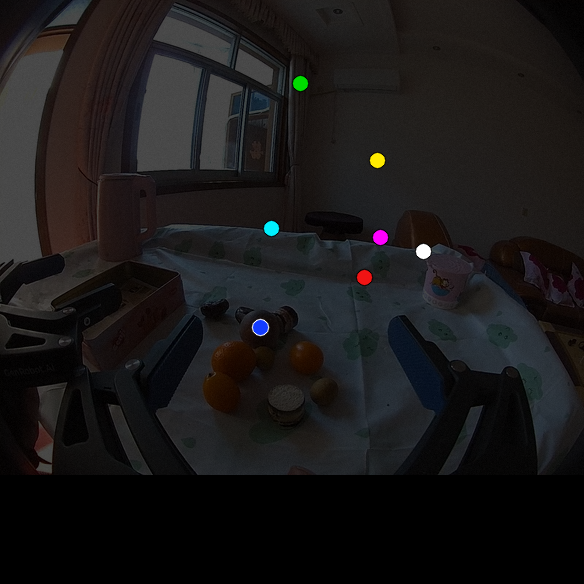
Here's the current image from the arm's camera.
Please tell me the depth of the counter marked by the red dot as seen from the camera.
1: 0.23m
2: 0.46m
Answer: 2
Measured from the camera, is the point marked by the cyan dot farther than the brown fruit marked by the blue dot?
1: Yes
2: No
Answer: 1
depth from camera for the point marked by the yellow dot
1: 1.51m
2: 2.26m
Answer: 2
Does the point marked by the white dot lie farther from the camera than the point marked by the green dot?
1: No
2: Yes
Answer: 1
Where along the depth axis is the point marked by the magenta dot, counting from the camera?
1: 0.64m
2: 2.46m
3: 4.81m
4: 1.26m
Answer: 2
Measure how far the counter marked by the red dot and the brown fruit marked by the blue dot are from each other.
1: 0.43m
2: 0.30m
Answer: 2
